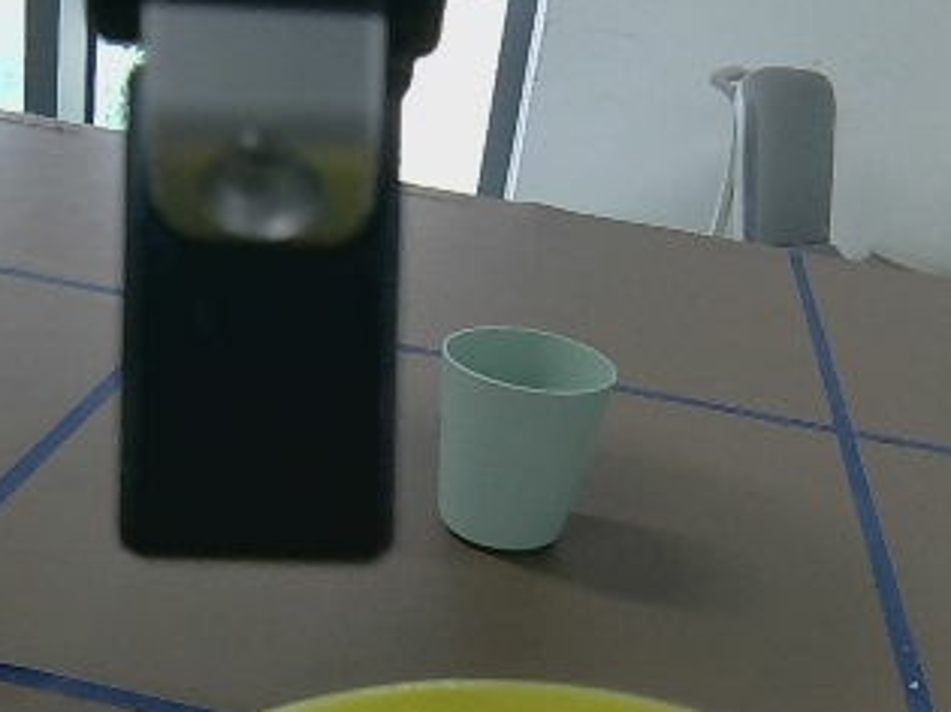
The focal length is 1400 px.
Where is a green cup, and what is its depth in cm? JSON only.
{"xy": [520, 396], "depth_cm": 59.2}
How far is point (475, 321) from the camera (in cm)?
91.1
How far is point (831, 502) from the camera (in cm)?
73.3
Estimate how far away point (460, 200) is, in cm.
116.8
